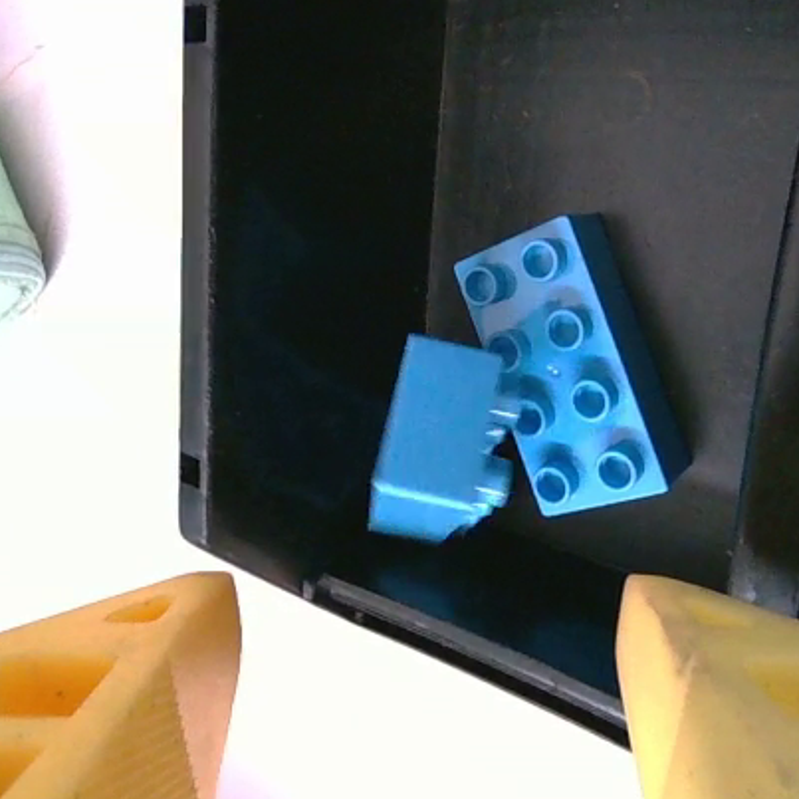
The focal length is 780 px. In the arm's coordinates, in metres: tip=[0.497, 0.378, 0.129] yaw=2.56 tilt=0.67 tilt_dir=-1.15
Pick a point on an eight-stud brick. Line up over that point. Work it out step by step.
Eight-stud brick: at (571, 369)
Where the gripper would land: (656, 448)
Error right in the image ≈ -0.019 m
Error up in the image ≈ 0.015 m
Image right, in the arm's axes = (cos(yaw), sin(yaw)) = (cos(2.56), sin(2.56)) = (-0.836, 0.549)
Image up, in the arm's axes = (-sin(yaw), cos(yaw)) = (-0.549, -0.836)
Move = error right · image right + error up · image up = -0.019 · (-0.836, 0.549) + 0.015 · (-0.549, -0.836) = (0.008, -0.023) m
New position = tip + move = (0.497, 0.378) + (0.008, -0.023) = (0.505, 0.355) m
Distance to move = √(0.008² + (-0.023)²) = 0.024 m
Lined up before the move (within 0.02 m)? 0.024 ≥ 0.02, so no
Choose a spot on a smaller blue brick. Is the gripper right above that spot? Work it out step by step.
Smaller blue brick: at (439, 443)
Where the gripper would land: (656, 448)
Error right in the image ≈ -0.044 m
Error up in the image ≈ -0.001 m
Image right, in the arm's axes = (cos(yaw), sin(yaw)) = (cos(2.56), sin(2.56)) = (-0.836, 0.549)
Image up, in the arm's axes = (-sin(yaw), cos(yaw)) = (-0.549, -0.836)
Move = error right · image right + error up · image up = -0.044 · (-0.836, 0.549) + (-0.001) · (-0.549, -0.836) = (0.037, -0.023) m
New position = tip + move = (0.497, 0.378) + (0.037, -0.023) = (0.534, 0.355) m
Distance to move = √(0.037² + (-0.023)²) = 0.044 m
Lined up (within 0.02 m)? 0.044 ≥ 0.02, so no
